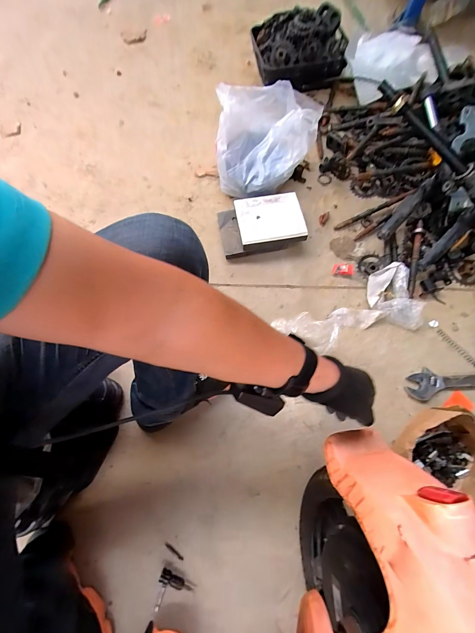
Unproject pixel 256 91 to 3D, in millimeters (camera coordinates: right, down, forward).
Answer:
(56, -662, 778)

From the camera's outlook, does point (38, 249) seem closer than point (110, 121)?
Yes

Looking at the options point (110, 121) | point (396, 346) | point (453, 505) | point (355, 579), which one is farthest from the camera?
point (110, 121)

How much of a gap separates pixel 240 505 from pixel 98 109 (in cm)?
142.5

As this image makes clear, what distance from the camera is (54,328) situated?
0.169 m

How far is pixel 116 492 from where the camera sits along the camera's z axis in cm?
58.9

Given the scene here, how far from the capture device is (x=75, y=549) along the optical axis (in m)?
0.549

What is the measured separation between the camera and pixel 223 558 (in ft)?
1.787

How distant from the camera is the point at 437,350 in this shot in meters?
0.675

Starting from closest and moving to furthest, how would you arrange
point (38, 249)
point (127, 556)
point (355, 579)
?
point (38, 249) → point (355, 579) → point (127, 556)

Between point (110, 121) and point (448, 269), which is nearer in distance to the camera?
point (448, 269)

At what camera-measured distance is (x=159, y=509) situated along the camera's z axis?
1.890 ft

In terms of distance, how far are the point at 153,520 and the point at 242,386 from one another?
1.525 ft

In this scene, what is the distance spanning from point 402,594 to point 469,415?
1.397ft

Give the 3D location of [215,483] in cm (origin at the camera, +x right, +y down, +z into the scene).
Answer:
(-5.0, 37.5, 59.5)

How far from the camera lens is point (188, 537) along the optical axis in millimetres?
556

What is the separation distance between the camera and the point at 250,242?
0.730 meters

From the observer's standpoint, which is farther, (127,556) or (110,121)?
(110,121)

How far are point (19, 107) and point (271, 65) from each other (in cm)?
98.9

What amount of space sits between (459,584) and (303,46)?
1.338 m

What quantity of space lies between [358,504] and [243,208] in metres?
0.703

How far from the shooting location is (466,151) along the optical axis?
0.757 metres

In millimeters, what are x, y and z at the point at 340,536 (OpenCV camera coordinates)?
(162, 348, 419)
